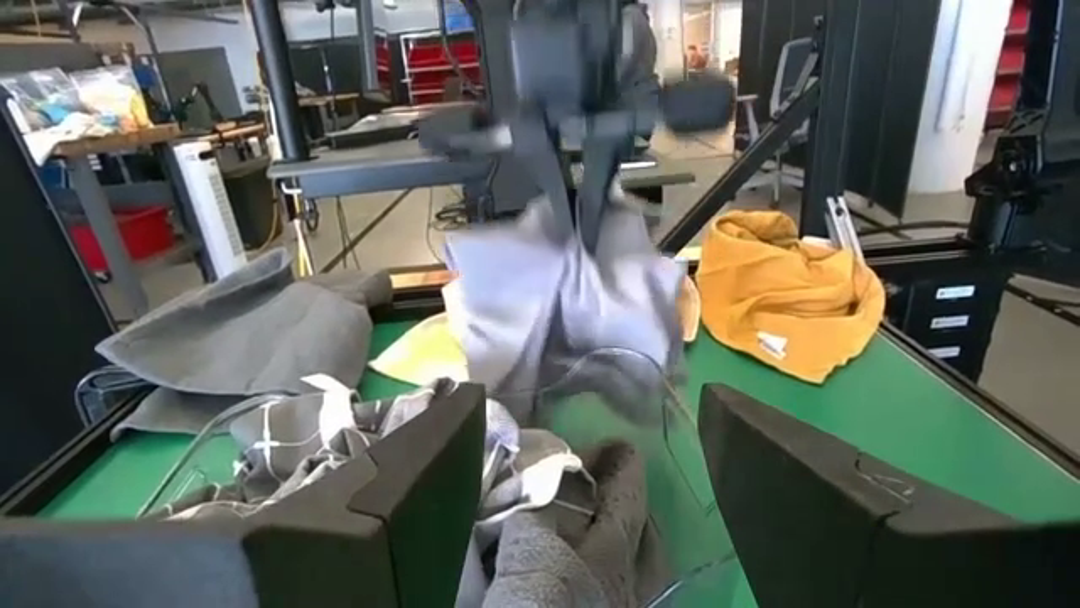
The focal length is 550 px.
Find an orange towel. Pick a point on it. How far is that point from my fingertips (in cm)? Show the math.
Where the fingertips would meet: pixel (595, 405), depth ≈ 11.0 cm
Orange towel: pixel (793, 298), depth ≈ 55.3 cm
Ahead = object depth - fingertip depth = 55.3 - 11.0 = 44.3 cm
Right of the fingertips ≈ 24.3 cm
Down from the fingertips ≈ -3.1 cm
Total distance = √(ahead² + right² + down²) = √(44.3² + 24.3² + (-3.1)²) = 50.6 cm
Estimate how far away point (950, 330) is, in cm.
69.0
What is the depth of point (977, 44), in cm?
317.9
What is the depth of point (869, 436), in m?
0.40
